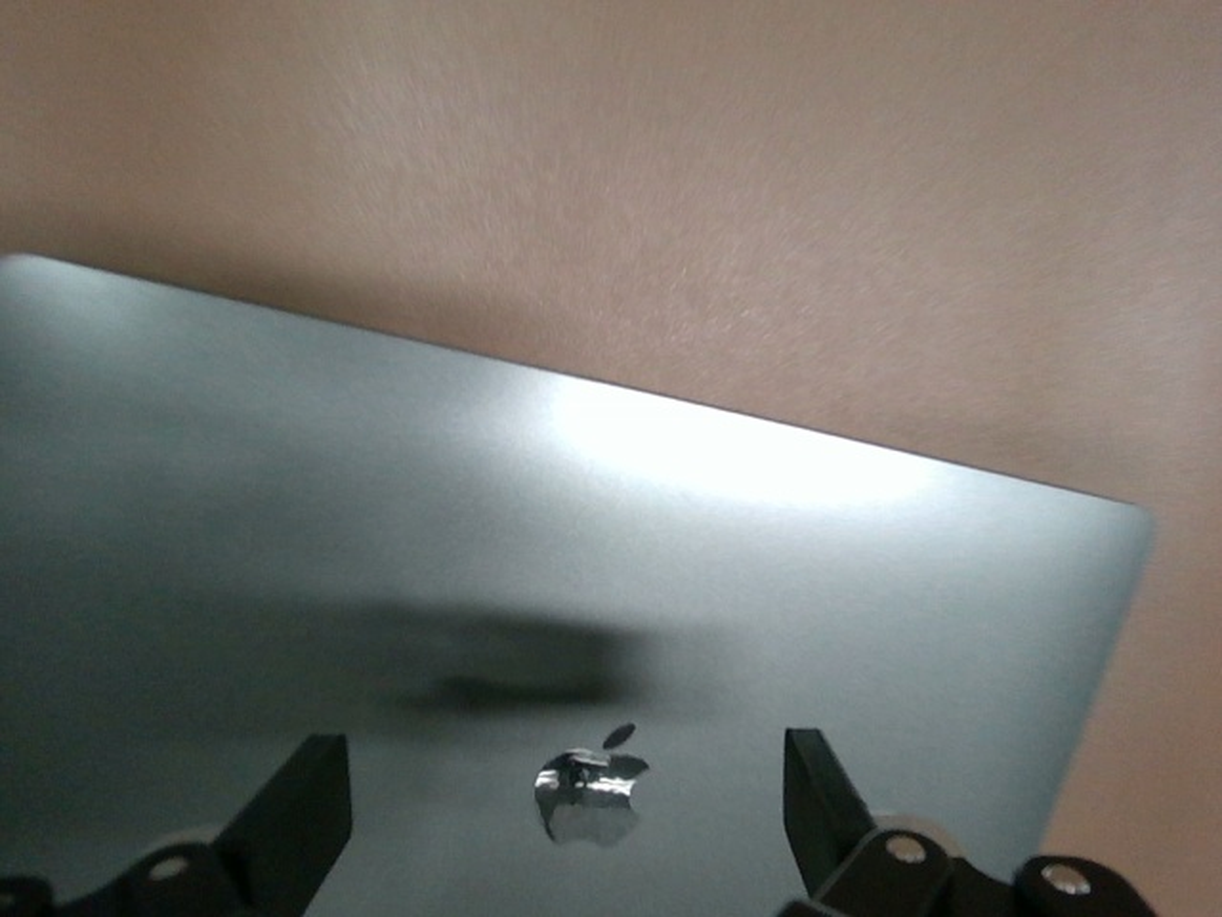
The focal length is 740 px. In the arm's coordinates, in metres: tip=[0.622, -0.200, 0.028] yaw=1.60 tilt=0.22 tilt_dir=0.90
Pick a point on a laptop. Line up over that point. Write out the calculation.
Laptop: pixel (287, 526)
Spot straight below the gripper: (557, 680)
Error right in the image: about -0.062 m
Error up in the image: about 0.047 m
Image right, in the arm's axes = (cos(yaw), sin(yaw)) = (cos(1.60), sin(1.60)) = (-0.029, 1.000)
Image up, in the arm's axes = (-sin(yaw), cos(yaw)) = (-1.000, -0.029)
Move = error right * image right + error up * image up = -0.062 * (-0.029, 1.000) + 0.047 * (-1.000, -0.029) = (-0.045, -0.063) m
Target = tip + move = (0.622, -0.200) + (-0.045, -0.063) = (0.577, -0.263) m
Distance to move = sqrt((-0.045)^2 + (-0.063)^2) = 0.077 m
Already lined up (within 0.02 m)? 0.077 >= 0.02, so no
